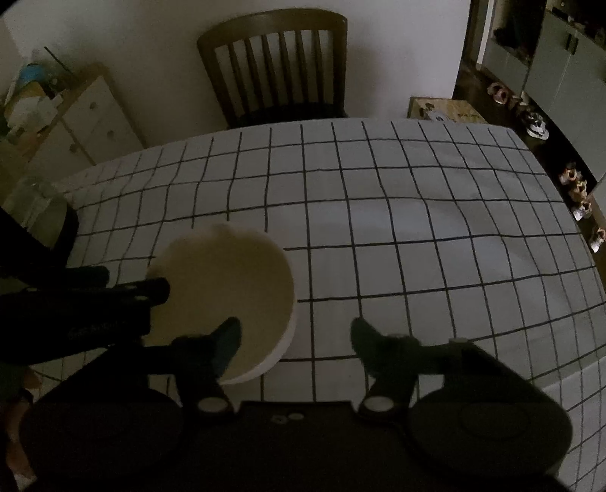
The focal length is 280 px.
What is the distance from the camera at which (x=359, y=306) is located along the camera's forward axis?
0.21 m

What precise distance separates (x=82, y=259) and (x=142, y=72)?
0.84 m

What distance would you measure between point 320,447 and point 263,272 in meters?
0.13

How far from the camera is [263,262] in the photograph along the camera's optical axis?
17.2cm

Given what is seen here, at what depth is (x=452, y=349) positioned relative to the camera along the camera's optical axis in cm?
8.0

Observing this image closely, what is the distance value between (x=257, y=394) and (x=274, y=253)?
0.11m

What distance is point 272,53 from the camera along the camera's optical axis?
728mm

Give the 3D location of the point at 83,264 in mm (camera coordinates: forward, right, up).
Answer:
(260, -251, -8)

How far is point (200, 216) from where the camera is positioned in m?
0.27

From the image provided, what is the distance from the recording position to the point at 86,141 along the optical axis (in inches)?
25.01

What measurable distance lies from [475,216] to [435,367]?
22.9 centimetres

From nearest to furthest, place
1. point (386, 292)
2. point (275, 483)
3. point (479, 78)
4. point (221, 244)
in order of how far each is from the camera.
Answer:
1. point (275, 483)
2. point (221, 244)
3. point (386, 292)
4. point (479, 78)

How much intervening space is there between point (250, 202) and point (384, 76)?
0.88 m

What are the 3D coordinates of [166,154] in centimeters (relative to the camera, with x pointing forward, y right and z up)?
(32.7, -17.4, 13.6)

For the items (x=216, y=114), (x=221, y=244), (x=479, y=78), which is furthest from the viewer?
(x=479, y=78)

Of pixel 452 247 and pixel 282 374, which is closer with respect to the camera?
pixel 282 374

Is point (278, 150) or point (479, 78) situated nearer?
point (278, 150)

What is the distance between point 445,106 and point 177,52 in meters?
0.98

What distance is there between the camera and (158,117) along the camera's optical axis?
89.4 centimetres

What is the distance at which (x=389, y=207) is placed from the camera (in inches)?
9.98

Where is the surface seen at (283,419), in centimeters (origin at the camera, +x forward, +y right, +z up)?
(5.2, -0.3, -3.4)

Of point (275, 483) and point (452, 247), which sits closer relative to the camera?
point (275, 483)

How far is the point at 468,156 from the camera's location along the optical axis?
28.0cm
